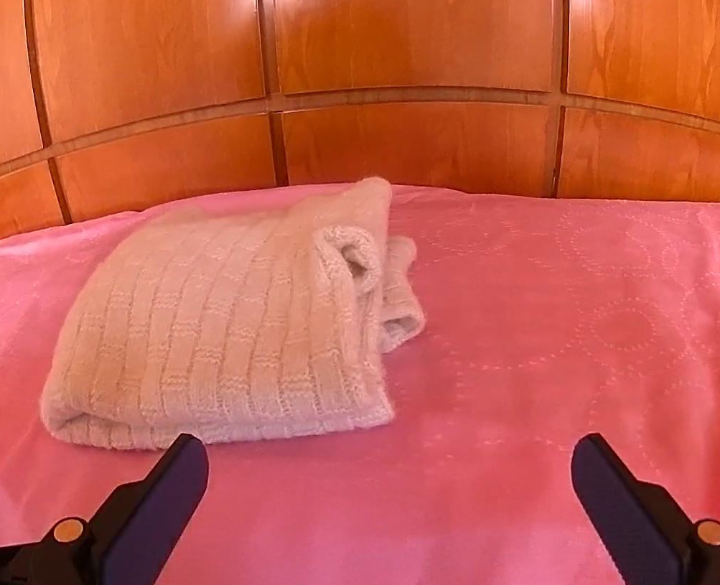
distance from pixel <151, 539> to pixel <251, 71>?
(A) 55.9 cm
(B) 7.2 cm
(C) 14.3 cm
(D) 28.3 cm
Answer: (A)
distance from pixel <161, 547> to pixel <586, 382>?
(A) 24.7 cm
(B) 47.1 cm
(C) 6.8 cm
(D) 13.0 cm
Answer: (A)
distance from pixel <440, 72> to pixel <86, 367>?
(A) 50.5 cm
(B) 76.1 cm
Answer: (A)
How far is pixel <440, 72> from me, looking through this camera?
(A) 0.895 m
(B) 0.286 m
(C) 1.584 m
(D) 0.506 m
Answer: (D)
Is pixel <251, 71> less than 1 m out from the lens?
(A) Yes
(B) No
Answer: (A)
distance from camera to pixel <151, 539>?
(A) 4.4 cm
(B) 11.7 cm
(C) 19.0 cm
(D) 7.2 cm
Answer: (D)
